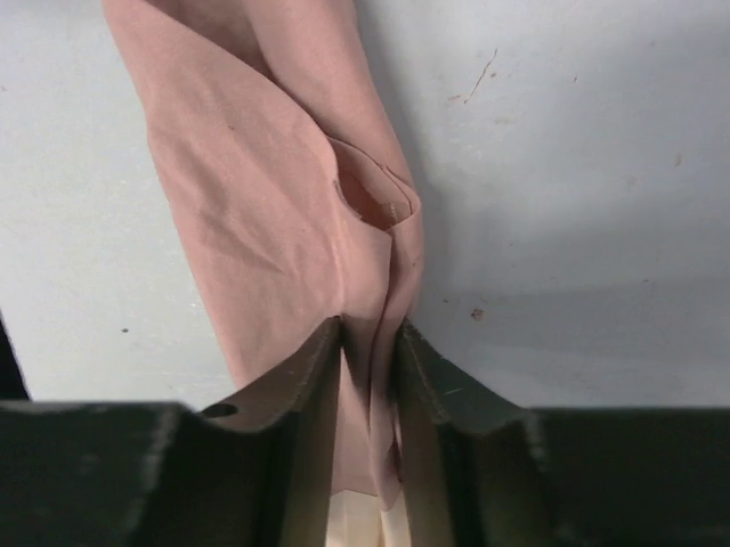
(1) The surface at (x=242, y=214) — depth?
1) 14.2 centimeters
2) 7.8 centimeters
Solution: 1
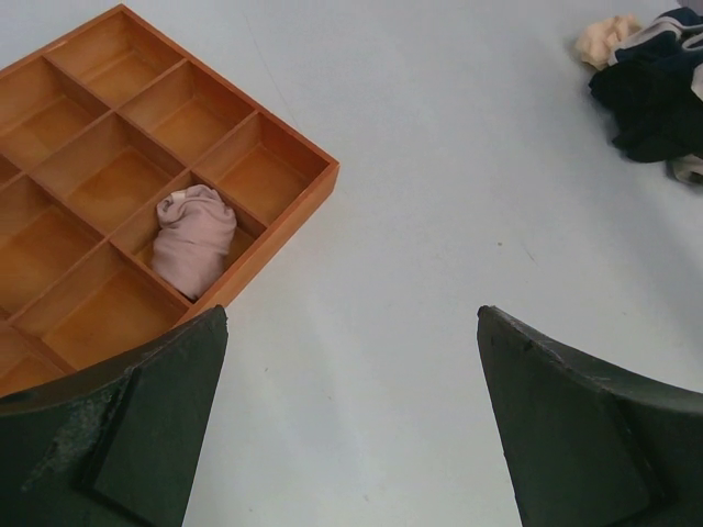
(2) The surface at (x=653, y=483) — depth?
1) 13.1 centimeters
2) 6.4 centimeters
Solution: 2
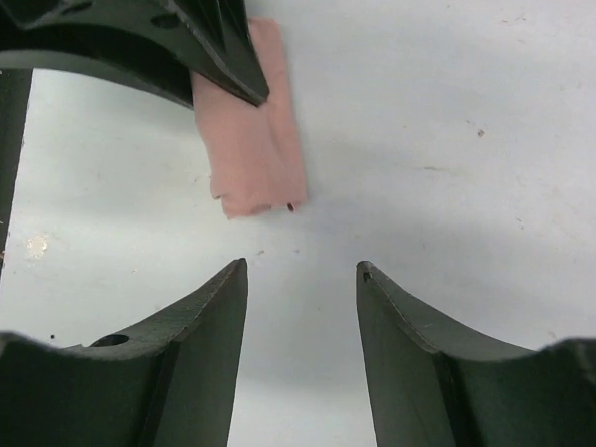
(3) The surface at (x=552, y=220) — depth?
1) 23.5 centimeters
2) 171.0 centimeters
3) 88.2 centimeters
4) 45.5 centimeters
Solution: 1
